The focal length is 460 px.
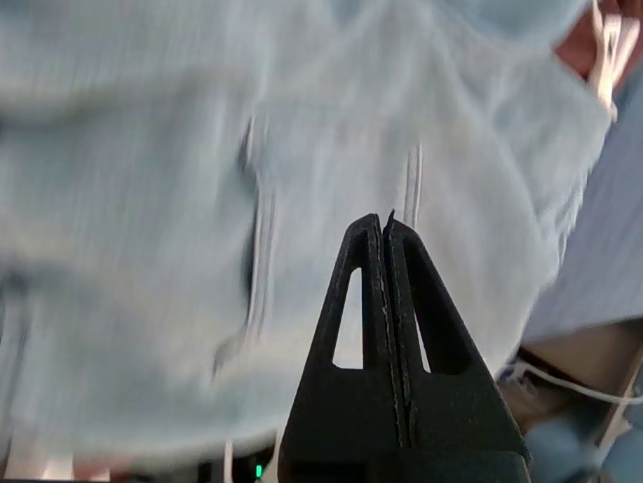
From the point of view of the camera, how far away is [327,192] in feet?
0.793

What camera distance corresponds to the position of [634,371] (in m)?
1.144

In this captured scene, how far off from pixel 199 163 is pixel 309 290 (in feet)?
0.303

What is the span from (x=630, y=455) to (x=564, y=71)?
1.402 meters

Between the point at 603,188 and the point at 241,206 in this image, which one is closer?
the point at 241,206

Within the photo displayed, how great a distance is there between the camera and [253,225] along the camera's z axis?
0.662 feet

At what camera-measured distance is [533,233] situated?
321 millimetres

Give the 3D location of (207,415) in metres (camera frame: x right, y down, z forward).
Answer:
(-0.058, 0.088, 0.234)

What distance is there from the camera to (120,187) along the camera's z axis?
0.575 feet

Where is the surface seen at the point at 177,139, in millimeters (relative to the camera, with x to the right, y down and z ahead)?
(-57, -40, 183)

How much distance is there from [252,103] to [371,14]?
0.076 m

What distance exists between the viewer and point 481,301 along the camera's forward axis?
1.142 ft

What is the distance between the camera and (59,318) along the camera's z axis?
0.181m

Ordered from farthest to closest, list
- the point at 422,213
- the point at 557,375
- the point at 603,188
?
the point at 557,375 → the point at 603,188 → the point at 422,213

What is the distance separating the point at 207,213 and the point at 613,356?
4.424ft

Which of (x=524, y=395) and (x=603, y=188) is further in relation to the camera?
(x=524, y=395)

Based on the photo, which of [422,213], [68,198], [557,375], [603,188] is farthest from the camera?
[557,375]

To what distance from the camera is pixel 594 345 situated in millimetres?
1248

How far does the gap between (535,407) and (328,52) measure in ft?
5.023

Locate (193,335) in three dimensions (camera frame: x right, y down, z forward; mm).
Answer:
(-57, 42, 206)

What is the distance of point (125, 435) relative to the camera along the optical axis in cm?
20.5
